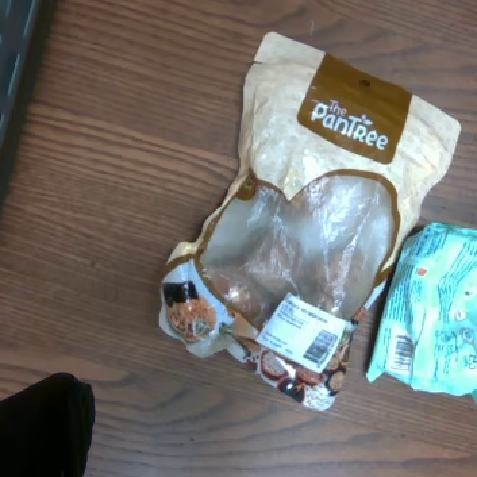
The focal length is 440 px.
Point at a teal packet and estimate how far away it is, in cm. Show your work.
Position in the image: (458, 261)
Edge pixels: (427, 391), (466, 228)
Size in pixels = √((466 − 427)² + (391 − 228)²) = 168 px
True size ≈ 11.2 cm
Distance from the camera = focal length × true size / size in pixels = 440 × 11.2 / 168 = 29.3 cm
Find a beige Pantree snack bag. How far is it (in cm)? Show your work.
Position in the image: (272, 284)
Edge pixels: (236, 356), (368, 75)
Size in pixels = √((368 − 236)² + (356 − 75)²) = 310 px
True size ≈ 21.0 cm
Distance from the camera = focal length × true size / size in pixels = 440 × 21.0 / 310 = 29.8 cm
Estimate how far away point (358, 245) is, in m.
0.290
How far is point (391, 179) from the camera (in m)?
0.290
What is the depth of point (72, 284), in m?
0.298
